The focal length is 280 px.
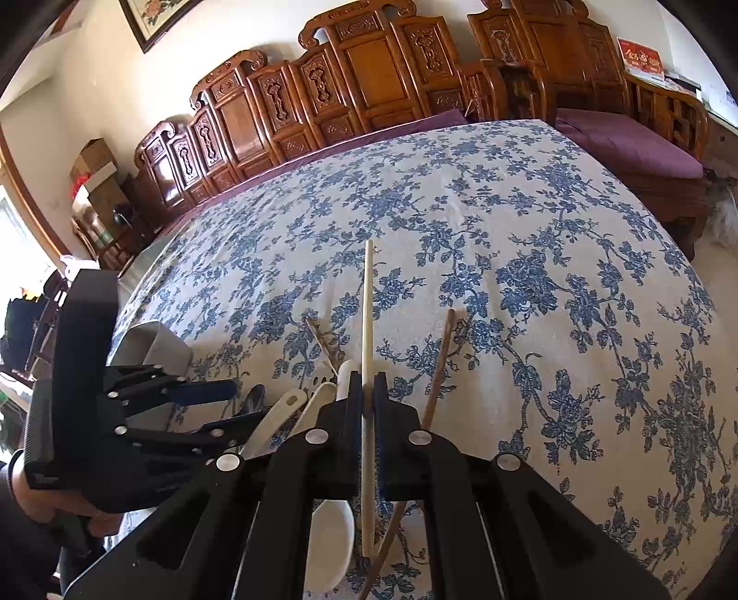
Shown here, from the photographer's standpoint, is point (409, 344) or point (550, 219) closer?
point (409, 344)

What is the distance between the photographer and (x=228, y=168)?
1.264 meters

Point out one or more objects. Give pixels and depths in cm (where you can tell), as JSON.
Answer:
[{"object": "cream chopstick", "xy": [367, 299]}, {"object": "white spoon bowl", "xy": [330, 535], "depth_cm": 12.9}, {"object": "brown chopstick", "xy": [440, 364], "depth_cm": 18.2}]

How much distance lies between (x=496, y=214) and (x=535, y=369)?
0.173 meters

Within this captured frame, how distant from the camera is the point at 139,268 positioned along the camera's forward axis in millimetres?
705

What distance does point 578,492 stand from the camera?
0.097 meters

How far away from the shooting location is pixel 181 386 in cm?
17.4

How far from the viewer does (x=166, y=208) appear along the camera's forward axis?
4.909 feet

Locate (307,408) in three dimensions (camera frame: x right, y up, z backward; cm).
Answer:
(-4.0, -6.5, -17.9)

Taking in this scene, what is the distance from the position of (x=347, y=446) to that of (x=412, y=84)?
1.260 meters

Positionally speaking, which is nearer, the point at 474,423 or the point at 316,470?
the point at 316,470

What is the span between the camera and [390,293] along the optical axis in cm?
23.8

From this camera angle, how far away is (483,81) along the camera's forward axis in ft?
1.751

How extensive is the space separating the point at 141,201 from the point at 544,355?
2.386 meters

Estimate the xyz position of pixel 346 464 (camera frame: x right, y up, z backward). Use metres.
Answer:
(-0.006, -0.042, -0.070)

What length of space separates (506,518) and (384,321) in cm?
17.9

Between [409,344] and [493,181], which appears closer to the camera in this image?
[409,344]

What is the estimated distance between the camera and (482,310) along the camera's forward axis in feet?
0.638
